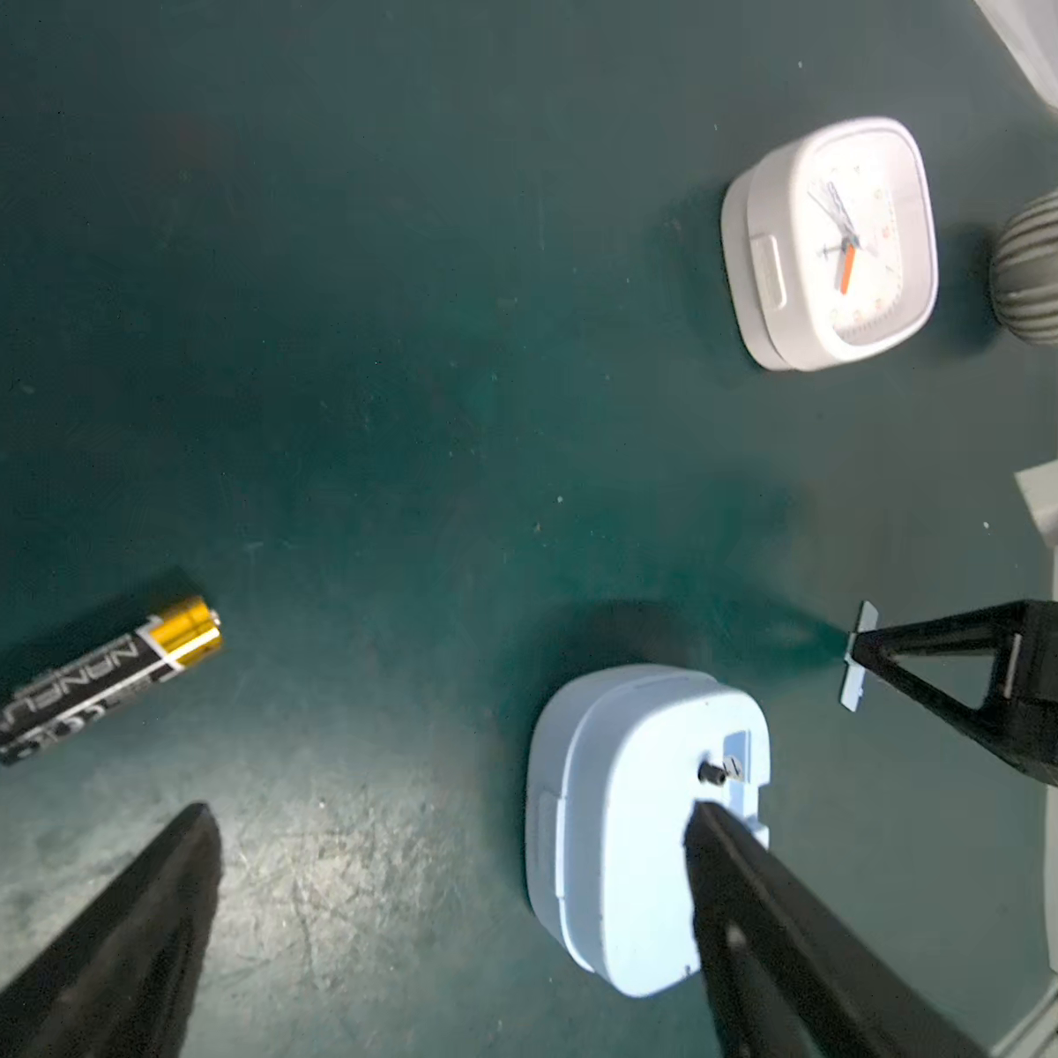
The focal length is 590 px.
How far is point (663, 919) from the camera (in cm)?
18.5
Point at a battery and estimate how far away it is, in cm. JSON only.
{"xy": [99, 681], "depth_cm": 13.1}
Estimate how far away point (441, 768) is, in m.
0.186
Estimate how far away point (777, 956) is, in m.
0.077
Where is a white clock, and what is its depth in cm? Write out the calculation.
Location: (827, 233)
Edge pixels: (727, 267), (932, 224)
Size in the image = sqrt((932 - 727)**2 + (267 - 224)**2) = 209 px
Physical size ~ 9.2 cm
Depth = focal length * physical size / size in the image = 590 * 9.2 / 209 = 26.0 cm
